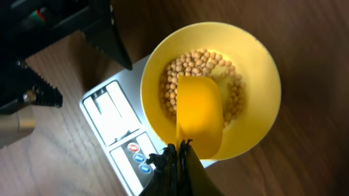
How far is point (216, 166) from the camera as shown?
0.232 m

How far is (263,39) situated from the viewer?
23.3 centimetres

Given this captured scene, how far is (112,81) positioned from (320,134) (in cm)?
27.5

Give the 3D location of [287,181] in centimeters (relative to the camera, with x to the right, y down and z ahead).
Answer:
(15.1, 11.0, 23.0)

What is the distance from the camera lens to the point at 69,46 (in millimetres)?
238

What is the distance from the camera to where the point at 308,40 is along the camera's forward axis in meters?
0.232

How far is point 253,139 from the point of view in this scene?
0.507 feet

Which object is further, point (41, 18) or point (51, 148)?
point (51, 148)

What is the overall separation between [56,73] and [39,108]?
0.054 metres

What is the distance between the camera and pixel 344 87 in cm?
23.0

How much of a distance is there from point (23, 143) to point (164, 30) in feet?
0.805

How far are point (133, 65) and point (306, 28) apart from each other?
9.08 inches

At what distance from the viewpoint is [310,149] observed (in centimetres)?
23.0

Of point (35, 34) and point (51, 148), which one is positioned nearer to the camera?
point (35, 34)

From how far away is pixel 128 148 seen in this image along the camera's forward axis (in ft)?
0.708

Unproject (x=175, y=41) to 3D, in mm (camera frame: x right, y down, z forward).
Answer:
(3, -51, 164)

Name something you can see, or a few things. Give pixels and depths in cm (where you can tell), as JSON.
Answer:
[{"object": "scale", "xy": [109, 114], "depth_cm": 21.7}, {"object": "yellow scoop", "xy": [199, 114]}, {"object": "bowl", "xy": [256, 60], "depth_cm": 15.8}]

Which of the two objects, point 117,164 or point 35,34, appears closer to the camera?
point 35,34
